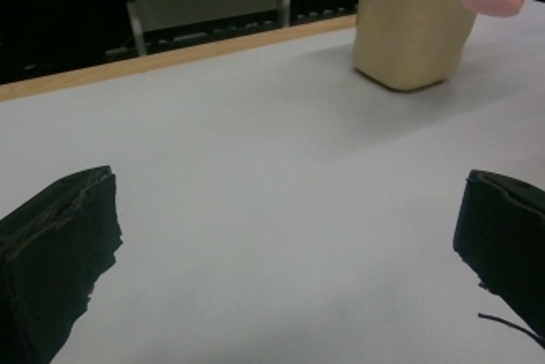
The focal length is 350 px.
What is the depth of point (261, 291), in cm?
17.7
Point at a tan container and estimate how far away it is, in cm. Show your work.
Location: (414, 28)
Endpoints: (356, 33), (469, 33)
Apparent size = 469 − 356 = 113 px
Real size ≈ 9.7 cm
Distance = focal length × real size / apparent size = 350 × 9.7 / 113 = 30.0 cm
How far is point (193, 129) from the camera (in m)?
0.293
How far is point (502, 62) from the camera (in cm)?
37.9
